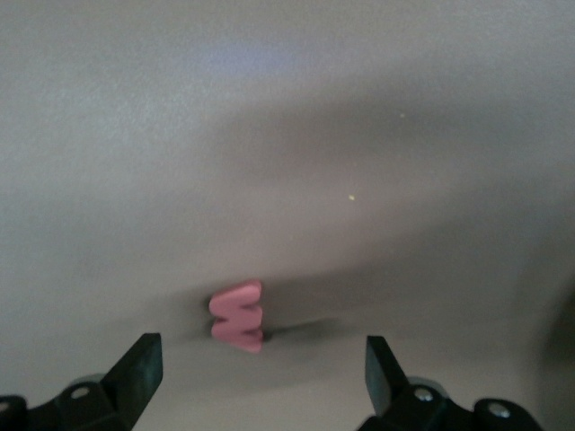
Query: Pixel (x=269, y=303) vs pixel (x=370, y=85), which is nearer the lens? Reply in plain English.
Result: Closer: pixel (x=370, y=85)
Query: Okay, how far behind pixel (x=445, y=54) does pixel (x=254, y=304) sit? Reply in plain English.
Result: Something like 3.1 cm.
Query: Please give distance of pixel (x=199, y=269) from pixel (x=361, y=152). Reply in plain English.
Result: Just about 9.2 cm.
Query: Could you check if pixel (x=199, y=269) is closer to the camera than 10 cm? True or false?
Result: false
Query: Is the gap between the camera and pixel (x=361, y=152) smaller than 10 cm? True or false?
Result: false
